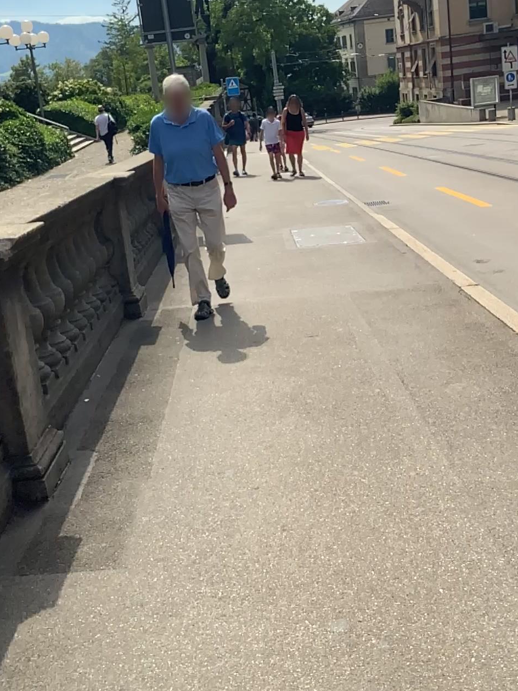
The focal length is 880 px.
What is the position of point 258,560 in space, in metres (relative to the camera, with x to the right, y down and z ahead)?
(0.00, 0.69, 2.92)

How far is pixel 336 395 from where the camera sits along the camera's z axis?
4.37m

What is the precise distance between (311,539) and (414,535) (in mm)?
345

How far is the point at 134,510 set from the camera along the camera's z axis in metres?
3.34

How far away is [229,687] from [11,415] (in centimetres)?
163

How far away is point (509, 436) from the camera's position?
3.69 meters

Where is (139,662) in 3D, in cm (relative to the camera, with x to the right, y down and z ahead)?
(-32, 84, 243)

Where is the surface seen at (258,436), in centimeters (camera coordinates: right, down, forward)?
(0, 40, 395)

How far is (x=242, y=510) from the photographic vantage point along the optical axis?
10.7 ft

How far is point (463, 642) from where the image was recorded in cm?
239

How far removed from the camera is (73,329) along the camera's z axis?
494 centimetres

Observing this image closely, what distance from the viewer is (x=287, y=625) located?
2.55 metres

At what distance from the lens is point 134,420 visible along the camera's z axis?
428 cm

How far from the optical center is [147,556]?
3.00 metres
